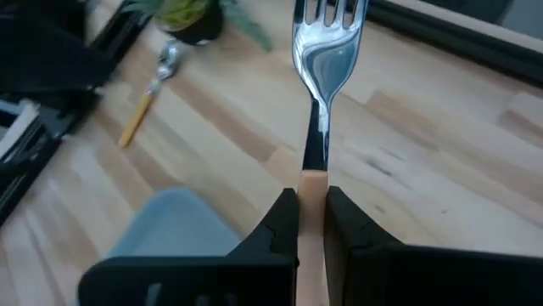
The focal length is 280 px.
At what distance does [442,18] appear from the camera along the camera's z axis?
0.296 metres

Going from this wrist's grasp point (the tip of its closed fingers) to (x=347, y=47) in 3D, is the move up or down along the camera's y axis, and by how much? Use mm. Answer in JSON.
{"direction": "up", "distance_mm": 58}

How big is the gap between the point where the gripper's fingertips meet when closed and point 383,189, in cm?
21.1

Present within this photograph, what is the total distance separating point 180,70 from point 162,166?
0.161 meters

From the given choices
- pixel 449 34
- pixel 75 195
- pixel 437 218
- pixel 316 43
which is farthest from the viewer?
pixel 75 195

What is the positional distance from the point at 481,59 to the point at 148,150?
0.451 metres

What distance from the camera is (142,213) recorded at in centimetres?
37.8

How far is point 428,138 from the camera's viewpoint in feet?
0.940

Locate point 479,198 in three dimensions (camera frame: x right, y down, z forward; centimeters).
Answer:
(19.4, 4.2, 25.7)

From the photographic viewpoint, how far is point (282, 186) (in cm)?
33.6

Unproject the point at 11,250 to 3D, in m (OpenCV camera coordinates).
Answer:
(-0.489, 0.178, 0.507)

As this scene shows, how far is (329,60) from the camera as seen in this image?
10.1 centimetres

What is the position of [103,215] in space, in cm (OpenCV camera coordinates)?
(-27.5, 9.8, 43.8)

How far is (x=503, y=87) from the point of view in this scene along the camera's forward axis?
271mm

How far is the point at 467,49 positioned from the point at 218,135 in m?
0.311

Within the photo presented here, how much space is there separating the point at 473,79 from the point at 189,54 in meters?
0.399

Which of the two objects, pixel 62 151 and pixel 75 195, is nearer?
pixel 75 195

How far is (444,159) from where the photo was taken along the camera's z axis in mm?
276

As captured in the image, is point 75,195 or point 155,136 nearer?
point 155,136

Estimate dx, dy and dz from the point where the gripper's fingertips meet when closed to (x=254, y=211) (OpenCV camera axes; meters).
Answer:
(-0.034, 0.052, 0.232)

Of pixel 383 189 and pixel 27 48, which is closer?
pixel 27 48

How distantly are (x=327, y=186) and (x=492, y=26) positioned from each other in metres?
0.302

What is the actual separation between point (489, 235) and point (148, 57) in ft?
1.811

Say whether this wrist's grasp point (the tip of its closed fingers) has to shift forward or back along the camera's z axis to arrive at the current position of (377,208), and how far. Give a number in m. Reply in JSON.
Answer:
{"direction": "forward", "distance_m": 0.180}

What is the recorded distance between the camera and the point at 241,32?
1.389 feet

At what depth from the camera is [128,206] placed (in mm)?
423

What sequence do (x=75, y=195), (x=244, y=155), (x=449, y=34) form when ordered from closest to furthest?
(x=449, y=34)
(x=244, y=155)
(x=75, y=195)
